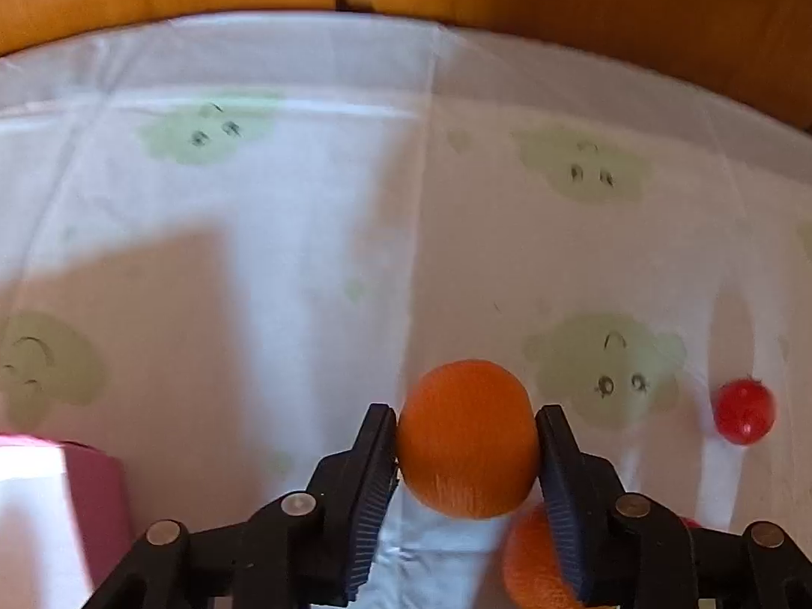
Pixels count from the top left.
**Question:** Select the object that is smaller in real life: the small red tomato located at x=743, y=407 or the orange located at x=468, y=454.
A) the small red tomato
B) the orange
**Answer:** A)

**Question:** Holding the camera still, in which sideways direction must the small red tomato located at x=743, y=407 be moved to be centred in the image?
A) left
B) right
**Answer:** A)

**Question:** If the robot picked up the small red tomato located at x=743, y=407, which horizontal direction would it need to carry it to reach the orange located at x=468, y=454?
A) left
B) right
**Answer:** A)

